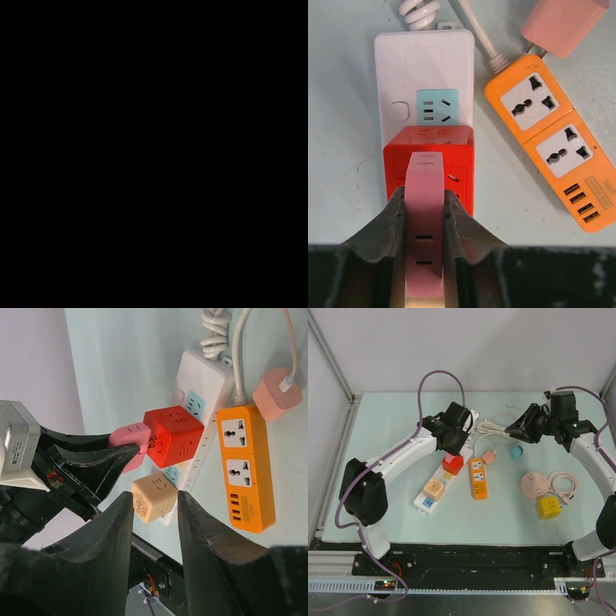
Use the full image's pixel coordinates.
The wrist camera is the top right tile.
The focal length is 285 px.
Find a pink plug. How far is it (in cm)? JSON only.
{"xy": [425, 218], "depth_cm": 11.7}
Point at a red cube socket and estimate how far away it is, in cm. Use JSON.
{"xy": [459, 148], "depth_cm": 17.6}
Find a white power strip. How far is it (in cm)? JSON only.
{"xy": [423, 66], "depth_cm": 22.1}
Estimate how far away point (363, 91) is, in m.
0.264
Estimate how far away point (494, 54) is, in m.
0.229
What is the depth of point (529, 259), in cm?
3.3
